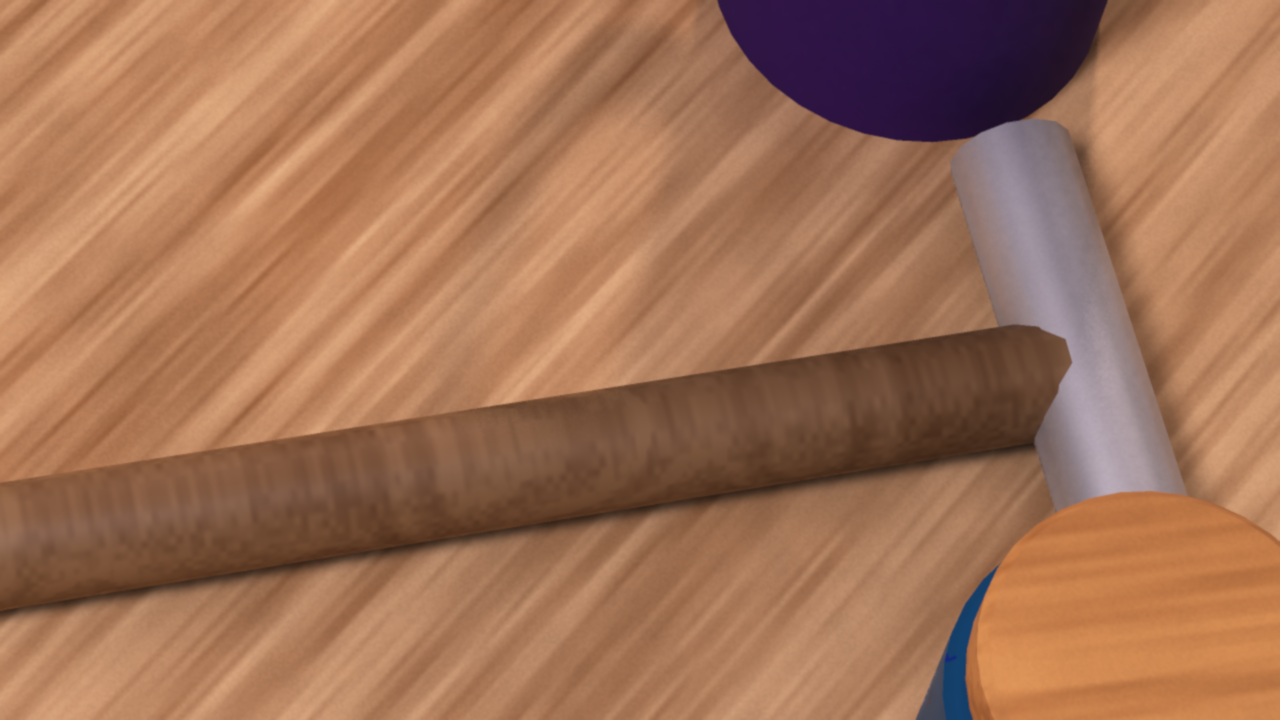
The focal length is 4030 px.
For this image, determine the depth of the hammer near <662, 429>.
=> roughly 812 mm
Work out how far the point at <742, 367> is from the camera's viewpoint.
=> roughly 827 mm
Camera distance of the point at <1269, 524>?
=> roughly 845 mm
